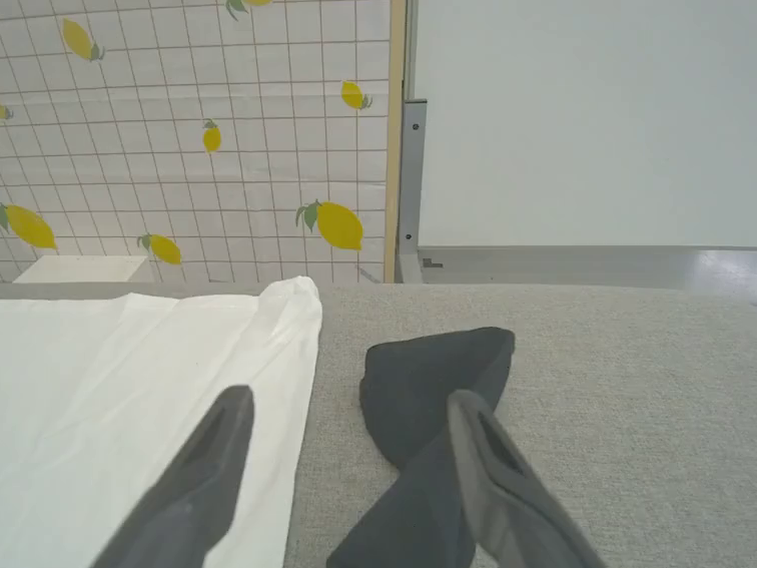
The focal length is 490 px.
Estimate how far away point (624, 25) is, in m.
0.757
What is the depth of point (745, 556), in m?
0.209
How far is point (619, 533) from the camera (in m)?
0.218
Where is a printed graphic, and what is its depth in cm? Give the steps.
Pixel: (334, 216)
Edges: (308, 205), (361, 241)
Size in the image = √((361 − 308)² + (241 − 205)²) = 64 px
Physical size ≈ 10.7 cm
Distance from the camera = focal length × physical size ÷ size in the image = 490 × 10.7 ÷ 64 = 81.9 cm
